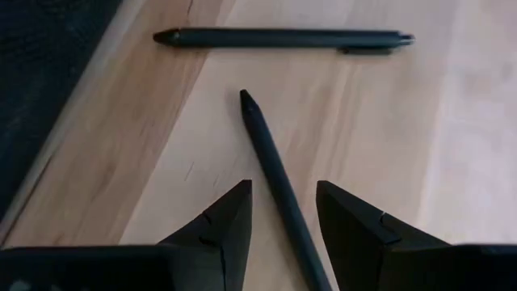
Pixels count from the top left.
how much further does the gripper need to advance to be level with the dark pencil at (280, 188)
14mm
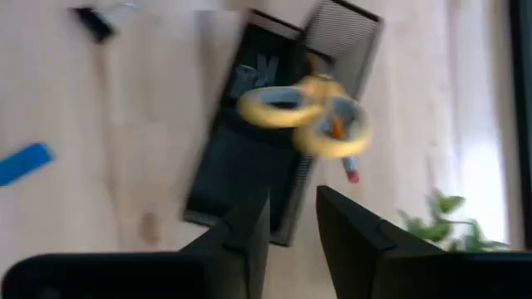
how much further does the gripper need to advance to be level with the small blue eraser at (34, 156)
134mm
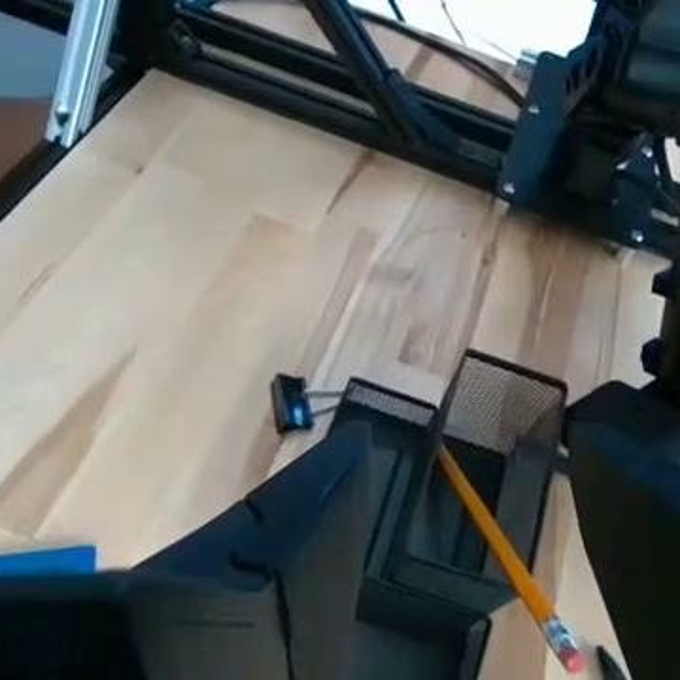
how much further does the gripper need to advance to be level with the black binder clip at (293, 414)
221mm
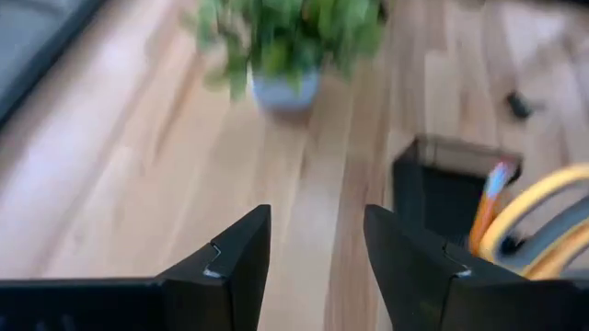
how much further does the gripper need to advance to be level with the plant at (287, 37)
150mm
